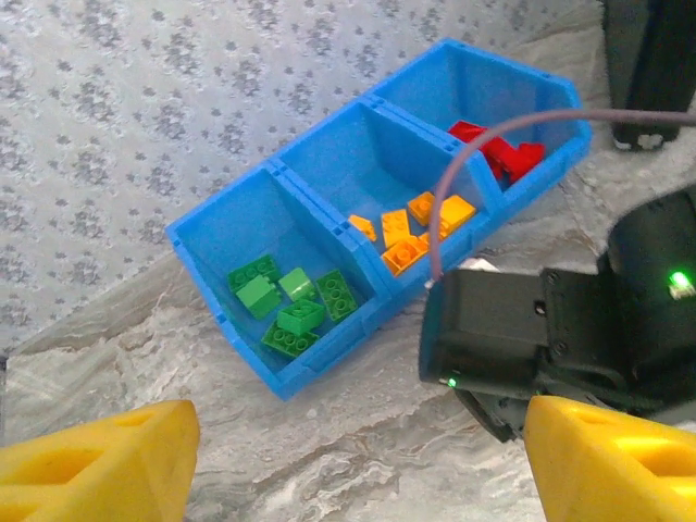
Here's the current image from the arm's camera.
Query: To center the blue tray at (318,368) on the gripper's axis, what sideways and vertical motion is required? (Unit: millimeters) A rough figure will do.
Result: left 41 mm / down 219 mm
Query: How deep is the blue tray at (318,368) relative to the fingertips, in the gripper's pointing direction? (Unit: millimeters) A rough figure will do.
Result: roughly 283 mm
